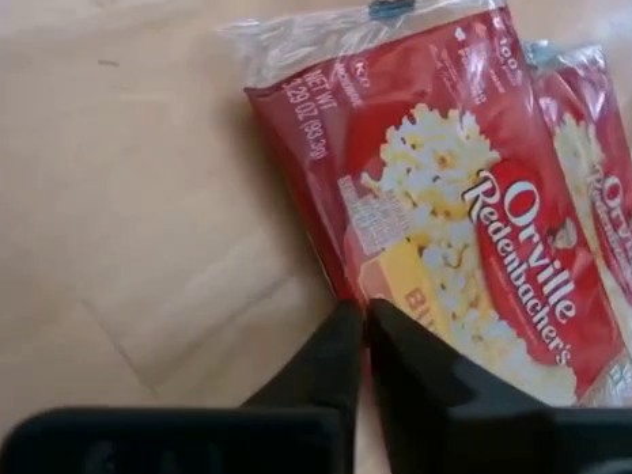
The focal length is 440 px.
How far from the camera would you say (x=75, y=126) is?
0.08 metres

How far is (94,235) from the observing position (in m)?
0.08

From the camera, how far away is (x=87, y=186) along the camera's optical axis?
7.8cm

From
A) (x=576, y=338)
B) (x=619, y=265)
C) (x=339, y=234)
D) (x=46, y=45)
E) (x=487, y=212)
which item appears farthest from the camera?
(x=619, y=265)

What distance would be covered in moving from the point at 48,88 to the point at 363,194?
66 mm

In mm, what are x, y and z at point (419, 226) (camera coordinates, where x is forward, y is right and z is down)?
(113, 27, -3)

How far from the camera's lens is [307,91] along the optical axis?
0.324ft

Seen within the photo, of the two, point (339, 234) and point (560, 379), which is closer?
point (339, 234)

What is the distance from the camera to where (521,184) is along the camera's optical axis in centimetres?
13.5

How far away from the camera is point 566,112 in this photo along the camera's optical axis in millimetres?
159

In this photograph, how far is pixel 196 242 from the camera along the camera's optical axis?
89 millimetres

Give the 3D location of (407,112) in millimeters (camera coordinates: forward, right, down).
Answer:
(113, 23, -32)

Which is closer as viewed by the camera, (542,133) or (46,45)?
(46,45)

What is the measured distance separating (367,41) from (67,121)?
7.2 centimetres

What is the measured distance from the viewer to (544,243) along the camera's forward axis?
0.460 feet

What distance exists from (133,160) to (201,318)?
0.03 meters
